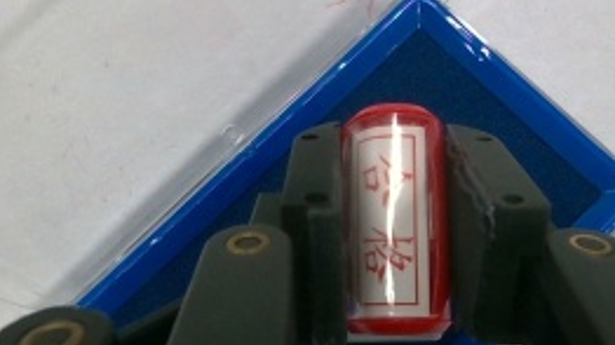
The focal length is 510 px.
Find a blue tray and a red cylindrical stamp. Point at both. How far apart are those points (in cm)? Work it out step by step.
Blue tray: at (421, 62), depth ≈ 13.9 cm
Red cylindrical stamp: at (393, 134), depth ≈ 10.5 cm
Difference across the image ≈ 2.8 cm
Depth difference = 13.9 − 10.5 = 3.4 cm
Total distance = √(difference across the image² + depth difference²) = √(2.8² + 3.4²) = 4.4 cm
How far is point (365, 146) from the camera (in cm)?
10.6
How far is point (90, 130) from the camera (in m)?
0.16
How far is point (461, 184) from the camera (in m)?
0.10
